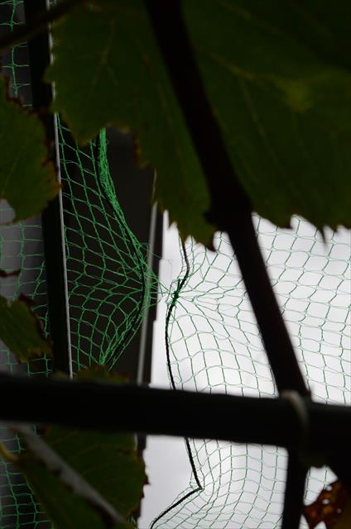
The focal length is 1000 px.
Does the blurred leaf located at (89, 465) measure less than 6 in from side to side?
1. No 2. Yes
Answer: 2
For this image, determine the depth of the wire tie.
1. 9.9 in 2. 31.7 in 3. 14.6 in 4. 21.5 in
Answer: 3
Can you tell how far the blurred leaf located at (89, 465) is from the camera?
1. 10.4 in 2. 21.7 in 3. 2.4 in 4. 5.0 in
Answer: 2
